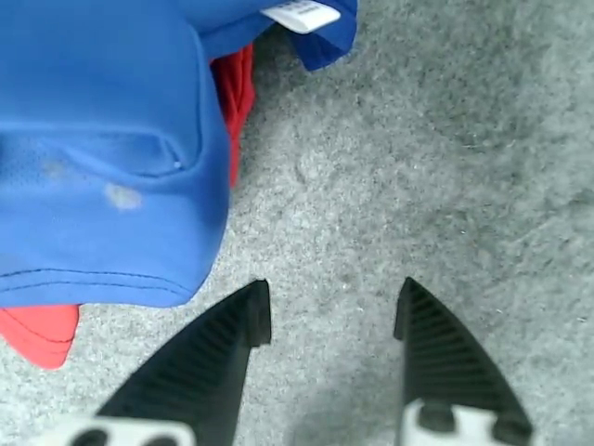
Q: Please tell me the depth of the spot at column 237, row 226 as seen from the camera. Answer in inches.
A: 8.1in
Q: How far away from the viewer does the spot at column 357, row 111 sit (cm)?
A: 18.7cm
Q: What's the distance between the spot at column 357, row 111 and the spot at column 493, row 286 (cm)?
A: 11.8cm
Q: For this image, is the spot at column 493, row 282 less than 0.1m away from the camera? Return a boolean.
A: false
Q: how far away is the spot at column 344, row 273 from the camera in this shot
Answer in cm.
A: 21.7cm
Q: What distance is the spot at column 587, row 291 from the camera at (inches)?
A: 8.8in
